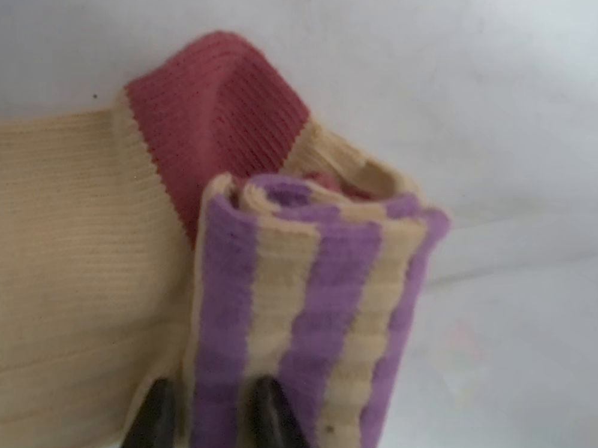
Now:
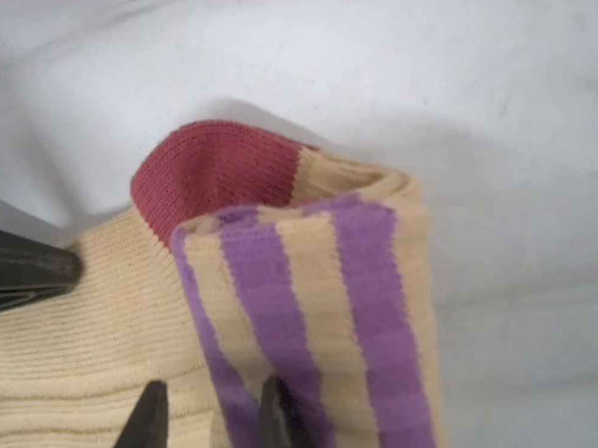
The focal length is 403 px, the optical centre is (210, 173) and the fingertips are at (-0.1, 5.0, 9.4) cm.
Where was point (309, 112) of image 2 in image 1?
[301, 31]
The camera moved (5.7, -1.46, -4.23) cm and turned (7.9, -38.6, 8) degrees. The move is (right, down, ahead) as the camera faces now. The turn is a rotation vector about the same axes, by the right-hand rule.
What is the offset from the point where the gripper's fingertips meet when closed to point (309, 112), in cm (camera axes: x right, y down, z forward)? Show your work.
Match in image 1: (301, 31)
Lens distortion: small
Without the rotation = (301, 31) rotated by (-7.9, 38.6, -8) degrees = (658, -3)
Disparity in x = 658 - 309 = 349 px
Pixels from centre = 658 - 210 = 448 px
Depth = (focal length · move right - pixels from centre · move ahead) / disparity = (403 · 5.7 - 448 · (-4.23)) / 349 = (2297.1 - (-1895.04)) / 349 = 4192.14 / 349 = 12.0 cm
Right of the camera = (x - centre x) · depth / focal length = (309 - 210) · 12.0 / 403 = 2.9 cm
Down from the camera = (y - centre y) · depth / focal length = (112 - 173) · 12.0 / 403 = -1.8 cm
From the fingertips = (right, down, depth) - fingertips = (2.9, -1.8, 12.0) - (-0.1, 5.0, 9.4) = (3.0, -6.8, 2.6) cm
Between the fingers? no
